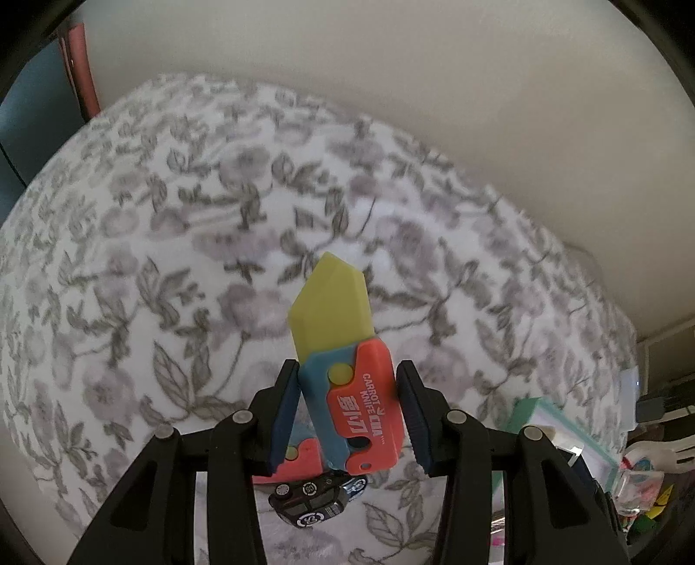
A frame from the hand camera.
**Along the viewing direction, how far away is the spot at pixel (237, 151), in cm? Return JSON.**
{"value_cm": 27.2}

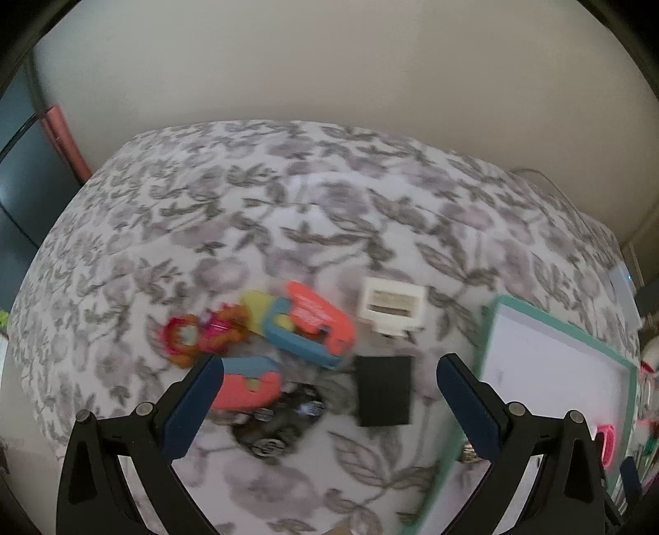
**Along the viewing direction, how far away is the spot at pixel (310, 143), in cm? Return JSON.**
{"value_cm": 34.8}

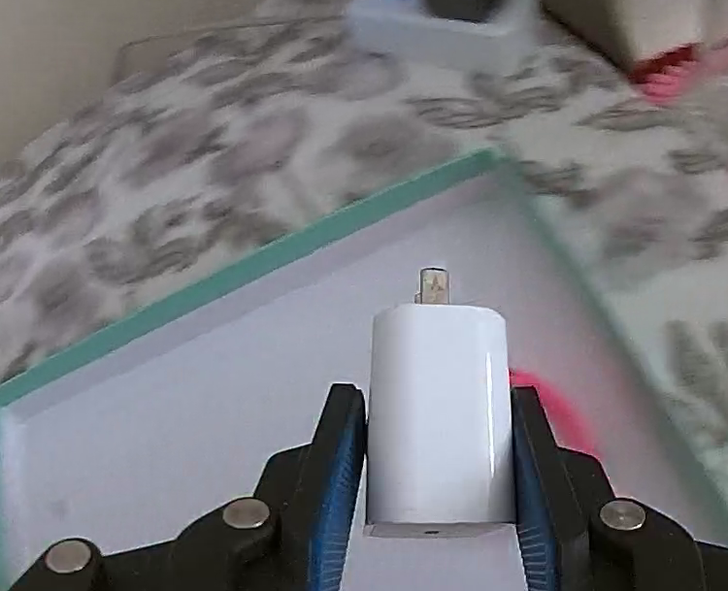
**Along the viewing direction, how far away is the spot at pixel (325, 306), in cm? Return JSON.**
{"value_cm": 26.6}

